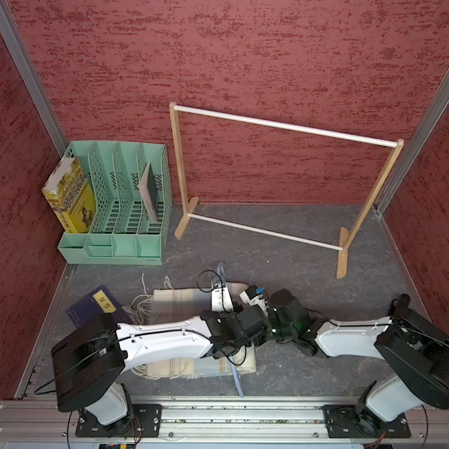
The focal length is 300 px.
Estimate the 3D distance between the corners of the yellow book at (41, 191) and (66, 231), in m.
0.157
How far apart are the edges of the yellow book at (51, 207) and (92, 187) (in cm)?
17.0
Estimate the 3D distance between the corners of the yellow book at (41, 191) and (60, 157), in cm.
14.5
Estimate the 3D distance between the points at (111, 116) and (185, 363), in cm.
78.6
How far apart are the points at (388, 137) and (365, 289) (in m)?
0.520
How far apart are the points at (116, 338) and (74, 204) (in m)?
0.669
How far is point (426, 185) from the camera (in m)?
1.005
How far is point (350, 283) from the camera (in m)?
1.012
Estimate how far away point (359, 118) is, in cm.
97.9
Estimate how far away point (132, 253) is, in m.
1.036
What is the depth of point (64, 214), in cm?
95.7
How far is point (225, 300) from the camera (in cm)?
73.4
